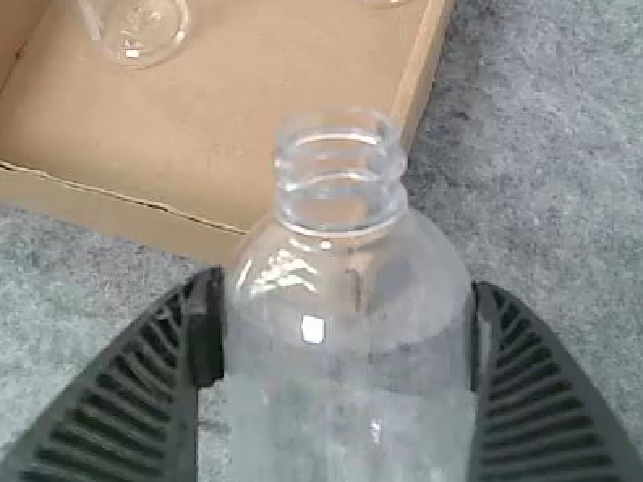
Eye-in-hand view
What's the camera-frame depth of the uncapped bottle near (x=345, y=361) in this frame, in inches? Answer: ~5.0 in
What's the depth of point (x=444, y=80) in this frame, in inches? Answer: ~10.7 in
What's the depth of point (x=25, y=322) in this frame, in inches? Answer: ~9.8 in
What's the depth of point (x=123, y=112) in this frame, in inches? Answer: ~10.8 in
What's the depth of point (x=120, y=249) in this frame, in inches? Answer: ~10.1 in
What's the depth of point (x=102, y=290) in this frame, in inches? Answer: ~9.9 in
